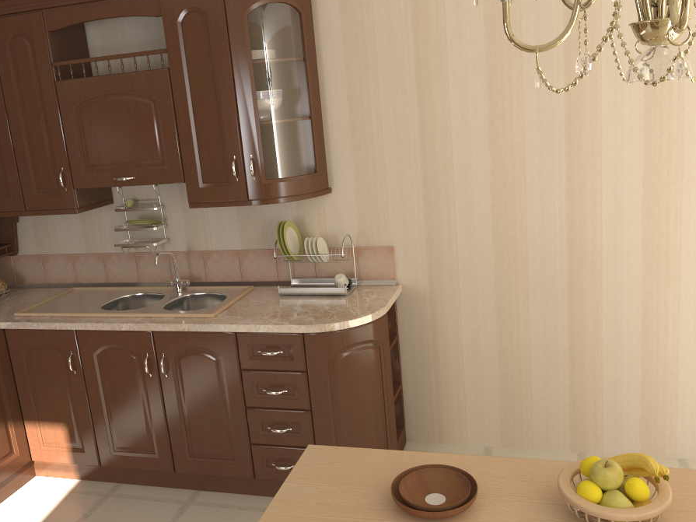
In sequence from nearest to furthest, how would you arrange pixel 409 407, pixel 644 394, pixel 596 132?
pixel 596 132, pixel 644 394, pixel 409 407

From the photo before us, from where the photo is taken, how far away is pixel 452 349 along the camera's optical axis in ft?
10.9

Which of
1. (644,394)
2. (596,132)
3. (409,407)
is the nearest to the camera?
(596,132)

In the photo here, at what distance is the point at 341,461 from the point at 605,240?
1.73 m

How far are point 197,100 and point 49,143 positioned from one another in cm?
83

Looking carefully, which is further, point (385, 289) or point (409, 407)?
point (409, 407)

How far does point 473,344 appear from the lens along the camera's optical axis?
3280mm

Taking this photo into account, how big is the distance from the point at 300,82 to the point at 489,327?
1.42m

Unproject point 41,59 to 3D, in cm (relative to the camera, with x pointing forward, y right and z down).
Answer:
(319, -143, -94)

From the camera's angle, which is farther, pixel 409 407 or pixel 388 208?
pixel 409 407

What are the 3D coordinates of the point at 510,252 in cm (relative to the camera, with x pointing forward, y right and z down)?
(313, 73, -4)

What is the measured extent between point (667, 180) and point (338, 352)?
60.5 inches

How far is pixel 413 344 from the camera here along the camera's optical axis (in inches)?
132

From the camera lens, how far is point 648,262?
297 centimetres

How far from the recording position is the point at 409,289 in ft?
10.8

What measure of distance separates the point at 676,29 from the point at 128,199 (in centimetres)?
312

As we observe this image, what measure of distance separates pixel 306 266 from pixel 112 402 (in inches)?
43.7

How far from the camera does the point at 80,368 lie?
321cm

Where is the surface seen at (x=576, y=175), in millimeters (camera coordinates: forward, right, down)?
(2966, 980, -367)

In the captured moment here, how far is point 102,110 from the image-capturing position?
3.17m

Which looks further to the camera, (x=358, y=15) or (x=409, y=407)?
(x=409, y=407)

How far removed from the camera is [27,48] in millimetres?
3199

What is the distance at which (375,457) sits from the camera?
6.13 ft
